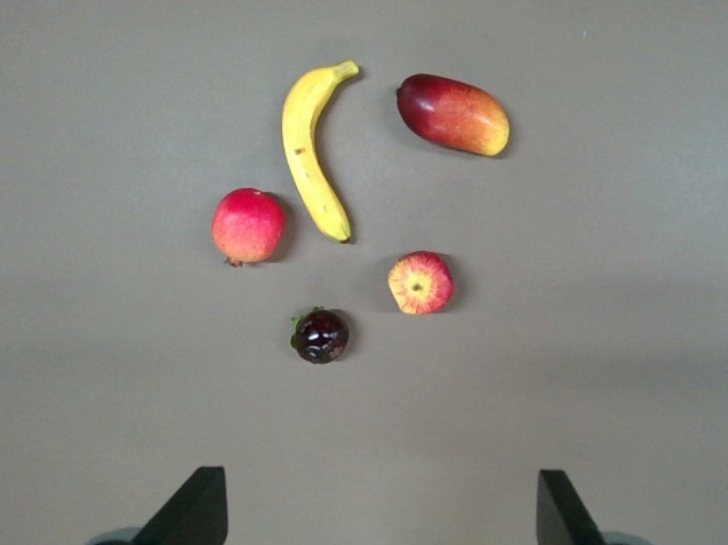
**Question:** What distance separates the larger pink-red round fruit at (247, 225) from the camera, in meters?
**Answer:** 0.544 meters.

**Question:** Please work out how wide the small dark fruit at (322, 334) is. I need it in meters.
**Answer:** roughly 0.061 meters

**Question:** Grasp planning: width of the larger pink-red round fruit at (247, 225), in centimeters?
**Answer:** 7.1 centimeters

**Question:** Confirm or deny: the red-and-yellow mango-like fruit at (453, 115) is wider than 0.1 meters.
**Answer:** No

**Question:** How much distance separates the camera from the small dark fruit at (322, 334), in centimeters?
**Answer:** Somewhere near 57.2 centimeters.

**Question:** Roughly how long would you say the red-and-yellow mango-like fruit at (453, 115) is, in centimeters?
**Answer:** I'd put the red-and-yellow mango-like fruit at (453, 115) at 11.7 centimeters.

